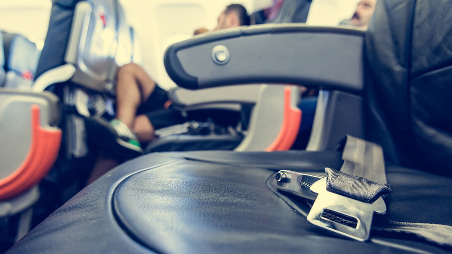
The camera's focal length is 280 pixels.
By my estimate, the seatbelt buckle located at (343, 213) is 0.22 m from the camera.
The gray fabric strap located at (355, 187) sits 0.23 m from the camera.
The Euclidean distance from the gray fabric strap located at (355, 187) to the seatbelt buckle located at (343, 213) measures 0.03 m.
